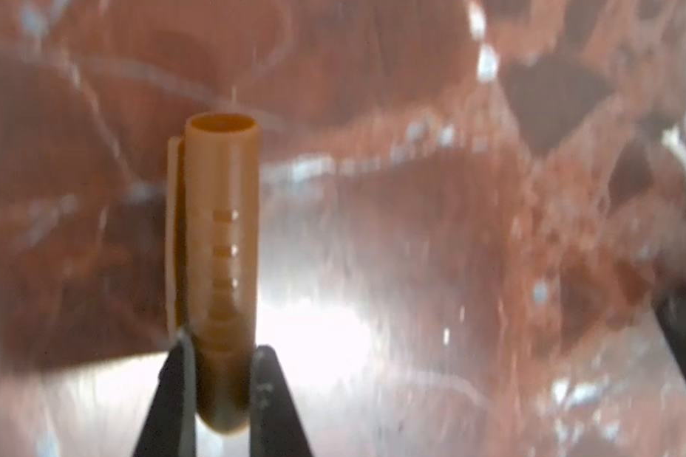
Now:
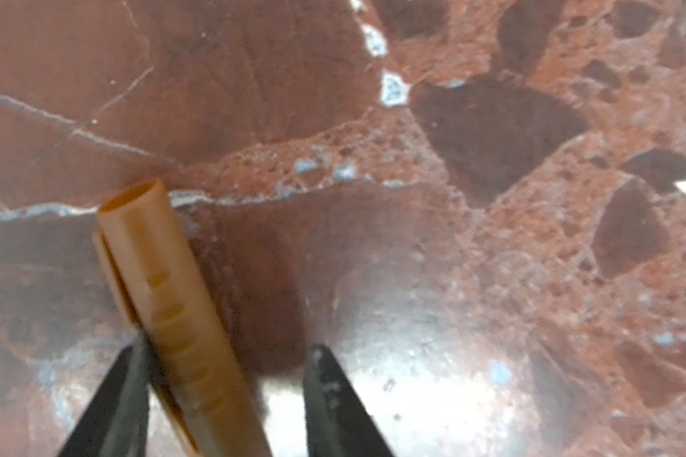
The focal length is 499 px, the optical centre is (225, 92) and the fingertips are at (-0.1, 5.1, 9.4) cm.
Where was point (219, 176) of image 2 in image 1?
[343, 141]
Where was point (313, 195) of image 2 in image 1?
[419, 155]
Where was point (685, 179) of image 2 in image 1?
[668, 131]
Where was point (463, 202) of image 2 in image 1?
[528, 155]
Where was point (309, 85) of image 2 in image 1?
[423, 59]
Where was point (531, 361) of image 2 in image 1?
[560, 279]
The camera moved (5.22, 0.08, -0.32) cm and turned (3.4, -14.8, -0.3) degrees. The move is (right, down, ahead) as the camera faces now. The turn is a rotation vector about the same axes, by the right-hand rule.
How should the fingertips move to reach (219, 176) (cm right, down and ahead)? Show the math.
Same point in image 1: (343, 141)
Lens distortion: small
Corrected for the turn = (343, 141) rotated by (-3.4, 14.8, 0.3) degrees = (493, 179)
Parallax in x = 493 - 219 = 274 px
Pixels from centre = 493 - 225 = 268 px
Depth = (focal length × move right - pixels from centre × move ahead) / parallax = (499 × 5.22 - 268 × (-0.32)) / 274 = (2604.78 - (-85.76)) / 274 = 2690.54 / 274 = 9.8 cm
Right of the camera = (x - centre x) × depth / focal length = (219 - 225) × 9.8 / 499 = -0.1 cm
Down from the camera = (y - centre y) × depth / focal length = (176 - 92) × 9.8 / 499 = 1.6 cm
Offset = (right, down, depth) - fingertips = (-0.1, 1.6, 9.8) - (-0.1, 5.1, 9.4) = (0.0, -3.5, 0.4) cm
If I closed now, would that point be between the fingertips? no
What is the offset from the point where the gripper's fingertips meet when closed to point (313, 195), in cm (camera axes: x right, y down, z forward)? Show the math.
Same point in image 1: (419, 155)
Lens distortion: small
Corrected for the turn = (419, 155) rotated by (-3.4, 14.8, 0.3) degrees = (591, 199)
Parallax in x = 591 - 313 = 278 px
Pixels from centre = 591 - 225 = 366 px
Depth = (focal length × move right - pixels from centre × move ahead) / parallax = (499 × 5.22 - 366 × (-0.32)) / 278 = (2604.78 - (-117.12)) / 278 = 2721.9 / 278 = 9.8 cm
Right of the camera = (x - centre x) × depth / focal length = (313 - 225) × 9.8 / 499 = 1.7 cm
Down from the camera = (y - centre y) × depth / focal length = (195 - 92) × 9.8 / 499 = 2.0 cm
Offset = (right, down, depth) - fingertips = (1.7, 2.0, 9.8) - (-0.1, 5.1, 9.4) = (1.8, -3.1, 0.4) cm
If I closed now, would that point be between the fingertips? no
